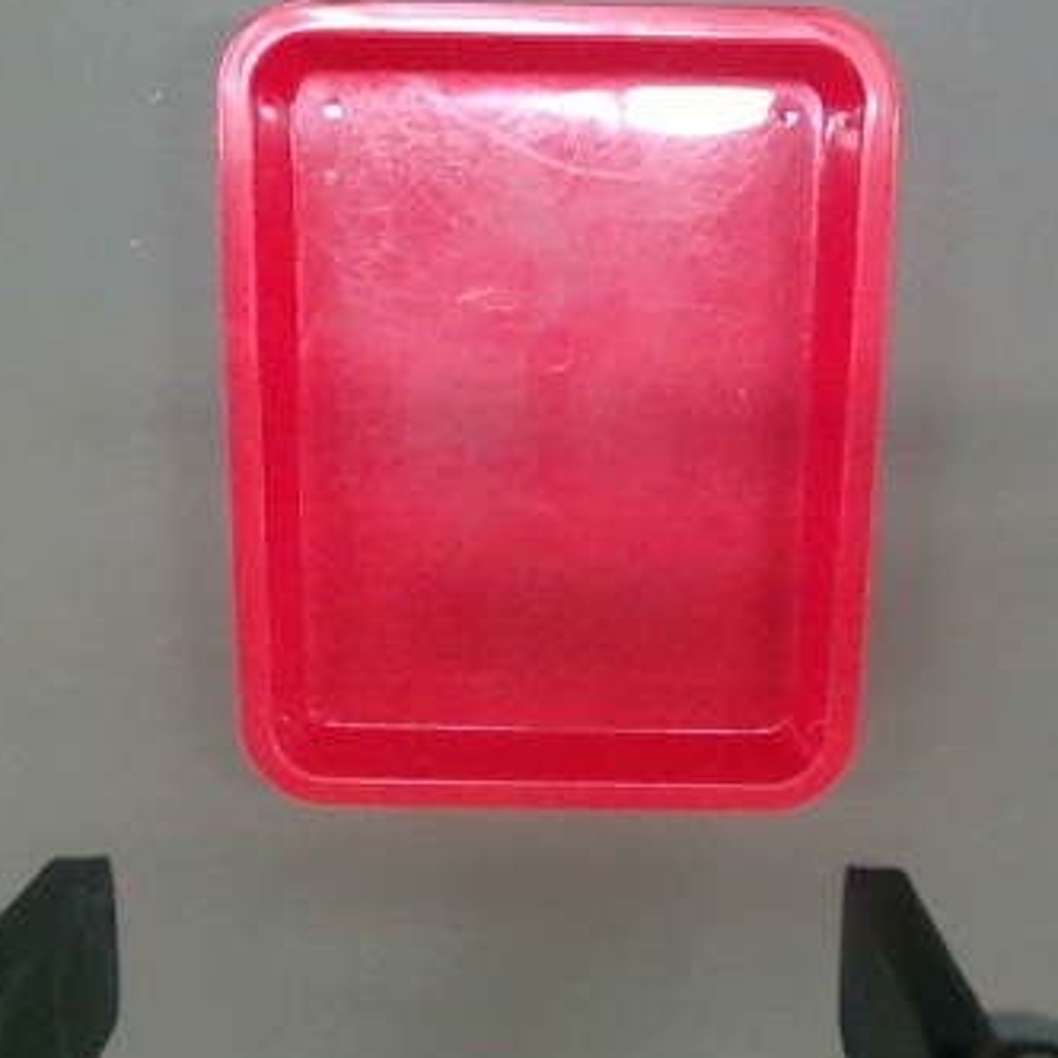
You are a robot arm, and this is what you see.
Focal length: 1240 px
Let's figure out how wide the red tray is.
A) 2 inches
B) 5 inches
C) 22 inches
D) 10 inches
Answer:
D
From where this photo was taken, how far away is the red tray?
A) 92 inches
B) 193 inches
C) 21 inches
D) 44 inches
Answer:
C
